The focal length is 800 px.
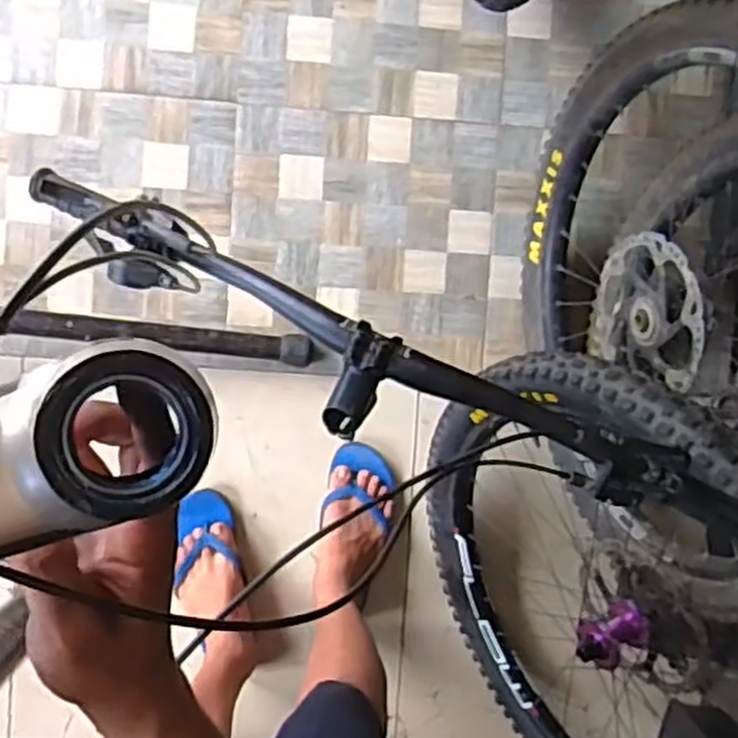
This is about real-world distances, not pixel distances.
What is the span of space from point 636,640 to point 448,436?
349 mm

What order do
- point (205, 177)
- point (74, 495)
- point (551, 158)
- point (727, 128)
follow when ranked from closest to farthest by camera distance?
point (74, 495), point (727, 128), point (551, 158), point (205, 177)

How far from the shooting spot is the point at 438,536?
1215 mm

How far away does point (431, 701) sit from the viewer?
1.29m

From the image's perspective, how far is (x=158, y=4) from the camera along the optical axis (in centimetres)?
120.1

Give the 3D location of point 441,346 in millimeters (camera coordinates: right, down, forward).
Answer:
(115, -36, 1261)

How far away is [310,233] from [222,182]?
0.15m

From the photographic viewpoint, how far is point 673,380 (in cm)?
87.6

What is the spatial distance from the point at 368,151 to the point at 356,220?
0.11 m

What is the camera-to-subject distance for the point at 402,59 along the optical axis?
122.8 cm

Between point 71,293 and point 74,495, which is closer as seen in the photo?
point 74,495

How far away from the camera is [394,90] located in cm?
122.8

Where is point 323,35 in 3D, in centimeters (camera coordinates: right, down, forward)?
(-6.9, -50.8, 122.1)

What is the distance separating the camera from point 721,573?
0.87 meters

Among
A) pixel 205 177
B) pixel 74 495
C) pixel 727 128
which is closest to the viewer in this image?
pixel 74 495

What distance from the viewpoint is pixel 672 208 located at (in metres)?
1.05

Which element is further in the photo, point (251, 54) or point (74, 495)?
point (251, 54)

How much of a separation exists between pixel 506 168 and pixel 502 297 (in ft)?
0.66

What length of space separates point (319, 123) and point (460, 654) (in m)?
0.86

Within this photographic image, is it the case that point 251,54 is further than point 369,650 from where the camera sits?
Yes

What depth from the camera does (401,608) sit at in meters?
1.28

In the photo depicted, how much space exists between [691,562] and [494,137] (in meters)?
0.69

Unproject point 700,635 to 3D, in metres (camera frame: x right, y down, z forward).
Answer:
(0.382, 0.307, 0.910)
